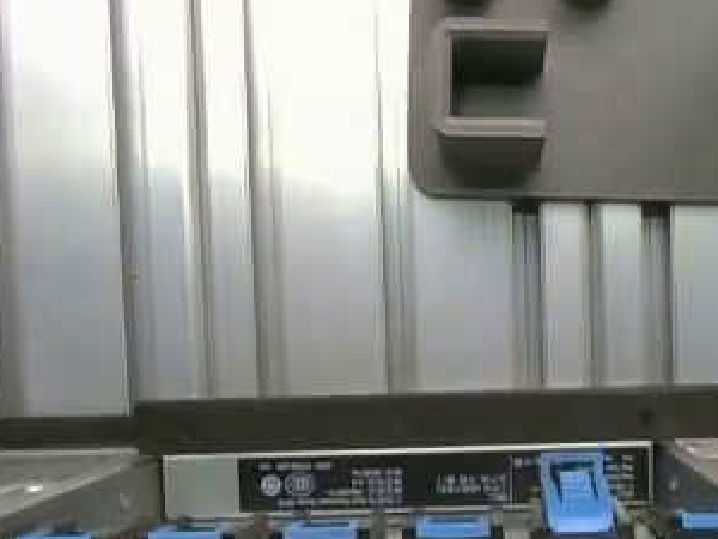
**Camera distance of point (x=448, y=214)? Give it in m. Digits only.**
0.29

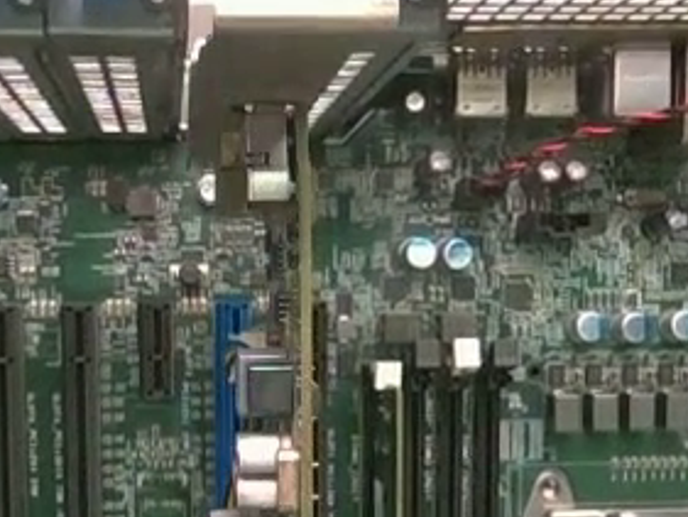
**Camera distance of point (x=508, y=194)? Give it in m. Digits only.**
0.27

